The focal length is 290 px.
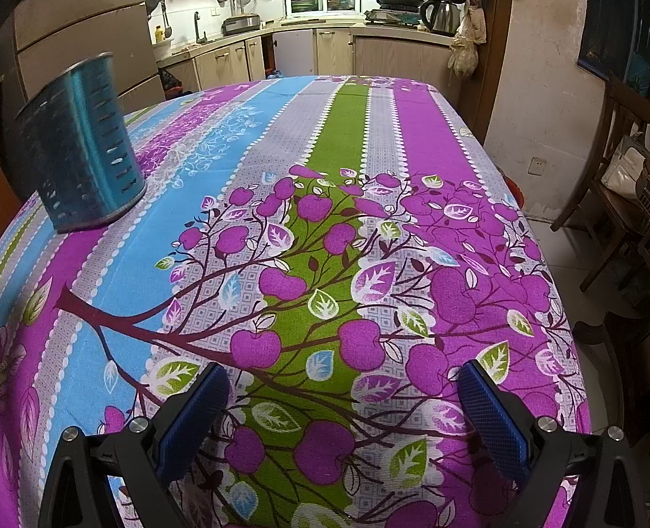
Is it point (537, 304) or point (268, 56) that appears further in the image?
point (268, 56)

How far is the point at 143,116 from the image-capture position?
446mm

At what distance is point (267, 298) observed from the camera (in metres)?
0.135

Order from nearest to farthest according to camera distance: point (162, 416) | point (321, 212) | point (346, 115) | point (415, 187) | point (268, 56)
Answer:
point (162, 416), point (321, 212), point (415, 187), point (346, 115), point (268, 56)

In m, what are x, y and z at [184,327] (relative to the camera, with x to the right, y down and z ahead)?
(-0.070, 0.030, 0.127)

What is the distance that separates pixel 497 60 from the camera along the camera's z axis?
71.4cm

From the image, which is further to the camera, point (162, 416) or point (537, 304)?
point (537, 304)

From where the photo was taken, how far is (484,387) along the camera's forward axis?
80 mm

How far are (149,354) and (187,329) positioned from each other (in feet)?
0.082

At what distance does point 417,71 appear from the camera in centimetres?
103.6

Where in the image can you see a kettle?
(438,14)

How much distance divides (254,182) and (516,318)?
0.190 metres

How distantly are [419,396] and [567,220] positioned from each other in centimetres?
171.7

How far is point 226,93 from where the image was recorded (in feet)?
1.373

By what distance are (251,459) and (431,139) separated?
0.279m

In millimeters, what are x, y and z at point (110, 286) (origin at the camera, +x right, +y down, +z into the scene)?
(-141, 12, 149)

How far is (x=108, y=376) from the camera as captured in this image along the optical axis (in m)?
0.109

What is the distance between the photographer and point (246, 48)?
1579mm
